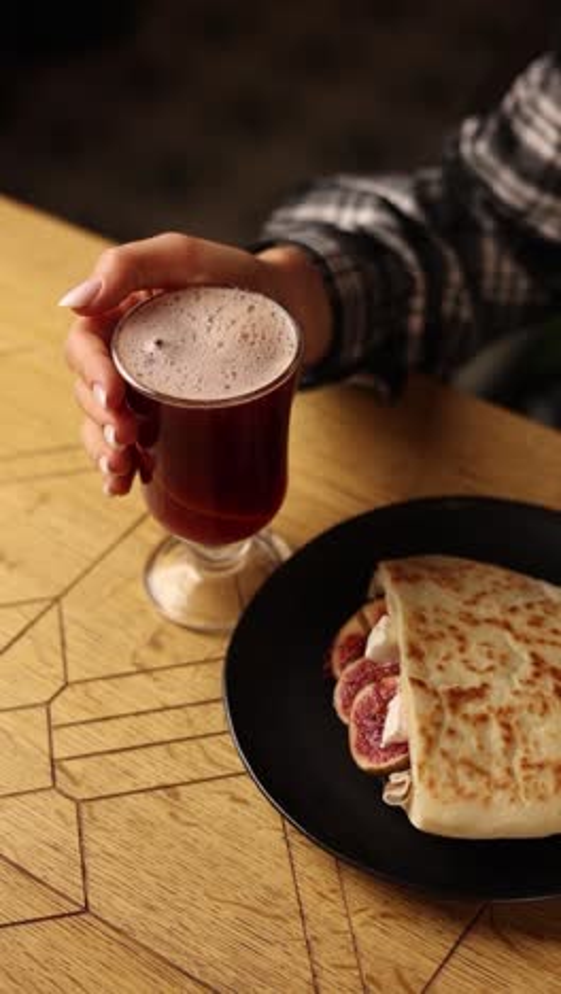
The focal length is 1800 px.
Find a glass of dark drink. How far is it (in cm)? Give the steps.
Position in the image: (211, 440)
Edge pixels: (207, 287), (211, 627)
Size in pixels = √((211 − 207)² + (627 − 287)²) = 340 px
Real size ≈ 13.8 cm
Depth = focal length × real size ÷ size in pixels = 1800 × 13.8 ÷ 340 = 73.1 cm
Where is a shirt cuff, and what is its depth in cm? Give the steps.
Position in the image: (338, 298)
Edge pixels: (311, 226), (383, 396)
Size in pixels = √((383 − 311)² + (396 − 226)²) = 185 px
Real size ≈ 8.9 cm
Depth = focal length × real size ÷ size in pixels = 1800 × 8.9 ÷ 185 = 86.6 cm
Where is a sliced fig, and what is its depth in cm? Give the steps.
Position in the image: (375, 727)
Edge pixels: (372, 682), (377, 772)
Size in pixels = √((377 − 372)² + (772 − 682)²) = 90 px
Real size ≈ 3.6 cm
Depth = focal length × real size ÷ size in pixels = 1800 × 3.6 ÷ 90 = 72.0 cm
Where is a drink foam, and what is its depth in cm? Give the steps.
Position in the image: (207, 343)
Edge pixels: (113, 347), (296, 338)
Size in pixels = √((296 − 113)² + (347 − 338)²) = 183 px
Real size ≈ 7.3 cm
Depth = focal length × real size ÷ size in pixels = 1800 × 7.3 ÷ 183 = 71.8 cm
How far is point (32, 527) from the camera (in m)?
0.819
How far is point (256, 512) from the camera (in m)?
0.756
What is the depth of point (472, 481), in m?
0.842
